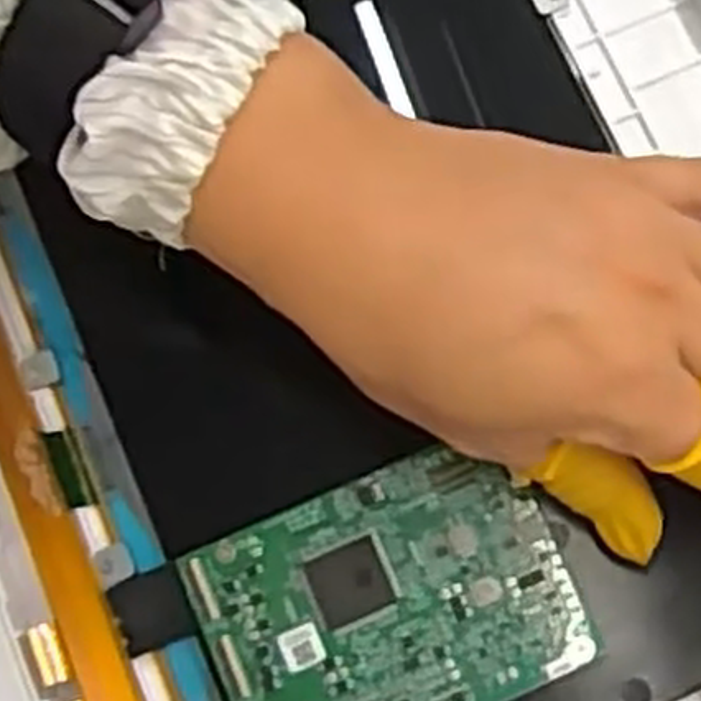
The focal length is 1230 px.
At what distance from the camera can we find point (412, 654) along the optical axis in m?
0.32

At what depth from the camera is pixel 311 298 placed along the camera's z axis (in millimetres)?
286

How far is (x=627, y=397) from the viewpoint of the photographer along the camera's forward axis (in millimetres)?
272

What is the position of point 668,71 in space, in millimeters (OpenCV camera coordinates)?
(95, -83, 362)

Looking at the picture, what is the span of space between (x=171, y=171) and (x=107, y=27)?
0.03m

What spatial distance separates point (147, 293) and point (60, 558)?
0.458ft

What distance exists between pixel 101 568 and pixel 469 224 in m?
0.14

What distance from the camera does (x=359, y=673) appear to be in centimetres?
32.0

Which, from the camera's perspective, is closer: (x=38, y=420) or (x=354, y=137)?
(x=354, y=137)

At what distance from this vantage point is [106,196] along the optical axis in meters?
0.27

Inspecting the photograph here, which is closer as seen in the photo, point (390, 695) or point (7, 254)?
point (390, 695)

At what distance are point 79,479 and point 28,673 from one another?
0.178ft

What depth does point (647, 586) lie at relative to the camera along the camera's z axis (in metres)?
0.32

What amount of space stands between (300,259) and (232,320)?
17.3 cm

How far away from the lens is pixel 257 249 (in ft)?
0.93

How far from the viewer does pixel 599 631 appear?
31.5cm

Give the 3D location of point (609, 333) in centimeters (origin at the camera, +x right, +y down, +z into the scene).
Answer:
(5.8, -0.4, 27.1)

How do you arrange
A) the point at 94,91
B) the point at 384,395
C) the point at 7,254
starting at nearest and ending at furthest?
the point at 94,91, the point at 384,395, the point at 7,254

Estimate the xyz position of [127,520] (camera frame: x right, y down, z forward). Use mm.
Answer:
(-61, 48, 349)

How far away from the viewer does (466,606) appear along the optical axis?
321 millimetres

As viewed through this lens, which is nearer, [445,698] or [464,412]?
[464,412]

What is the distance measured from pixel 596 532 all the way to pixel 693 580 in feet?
0.10

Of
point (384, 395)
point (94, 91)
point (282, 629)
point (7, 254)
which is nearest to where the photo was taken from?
point (94, 91)
